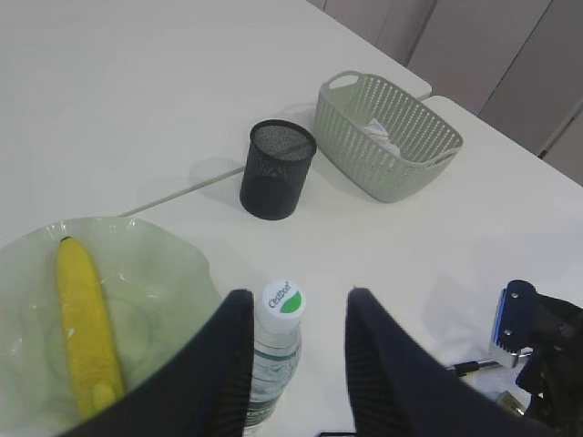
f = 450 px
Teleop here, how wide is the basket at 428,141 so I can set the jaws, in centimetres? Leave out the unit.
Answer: 21.4
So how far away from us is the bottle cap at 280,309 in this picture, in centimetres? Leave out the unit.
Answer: 28.9
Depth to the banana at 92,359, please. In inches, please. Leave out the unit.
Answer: 14.7
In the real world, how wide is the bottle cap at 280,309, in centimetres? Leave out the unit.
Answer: 2.8
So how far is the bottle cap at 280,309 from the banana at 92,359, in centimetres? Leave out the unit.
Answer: 18.8
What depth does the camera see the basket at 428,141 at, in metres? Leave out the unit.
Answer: 0.713
